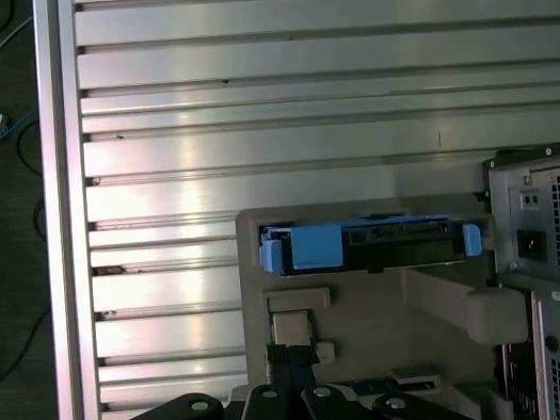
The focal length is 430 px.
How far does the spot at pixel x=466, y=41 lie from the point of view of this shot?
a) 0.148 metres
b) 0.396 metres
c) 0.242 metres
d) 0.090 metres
b

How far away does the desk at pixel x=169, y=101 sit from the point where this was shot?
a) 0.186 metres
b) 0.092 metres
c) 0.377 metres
c

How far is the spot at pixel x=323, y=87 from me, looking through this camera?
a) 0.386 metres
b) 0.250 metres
a

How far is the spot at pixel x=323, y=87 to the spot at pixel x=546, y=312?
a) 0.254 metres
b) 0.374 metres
a

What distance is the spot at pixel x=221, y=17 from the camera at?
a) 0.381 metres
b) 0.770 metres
a

